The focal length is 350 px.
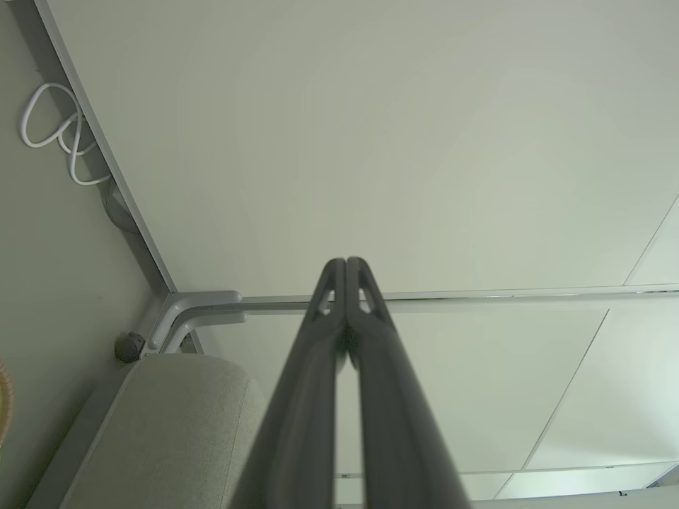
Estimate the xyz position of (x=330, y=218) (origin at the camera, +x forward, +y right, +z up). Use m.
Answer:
(0.749, -0.017, 0.080)

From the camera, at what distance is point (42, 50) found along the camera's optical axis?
607 millimetres

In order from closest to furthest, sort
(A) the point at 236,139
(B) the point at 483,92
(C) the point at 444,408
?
(B) the point at 483,92 < (A) the point at 236,139 < (C) the point at 444,408

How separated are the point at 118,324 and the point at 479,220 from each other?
82.9 centimetres

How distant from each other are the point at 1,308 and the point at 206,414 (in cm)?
35.4

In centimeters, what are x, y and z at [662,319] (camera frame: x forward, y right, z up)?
(90.5, 90.9, -18.4)

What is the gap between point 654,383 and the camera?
43.00 inches

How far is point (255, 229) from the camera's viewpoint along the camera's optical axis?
30.43 inches

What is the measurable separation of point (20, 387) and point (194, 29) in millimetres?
626

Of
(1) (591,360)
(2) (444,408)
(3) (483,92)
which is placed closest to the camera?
(3) (483,92)

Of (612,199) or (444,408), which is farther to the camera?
(444,408)

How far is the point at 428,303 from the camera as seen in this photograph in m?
0.903

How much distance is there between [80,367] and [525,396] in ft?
4.136

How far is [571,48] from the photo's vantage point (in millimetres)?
531

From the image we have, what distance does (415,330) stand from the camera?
0.972 m

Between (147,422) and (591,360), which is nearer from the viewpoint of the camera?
(147,422)

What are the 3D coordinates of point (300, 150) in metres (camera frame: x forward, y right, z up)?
(0.656, -0.073, 0.199)

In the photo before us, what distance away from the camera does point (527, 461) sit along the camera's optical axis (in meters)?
1.467

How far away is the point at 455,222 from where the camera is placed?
29.46 inches

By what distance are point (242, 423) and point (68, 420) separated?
0.318 metres

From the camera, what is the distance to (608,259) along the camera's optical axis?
2.632ft

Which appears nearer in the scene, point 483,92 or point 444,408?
point 483,92

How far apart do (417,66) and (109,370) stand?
85.0 cm
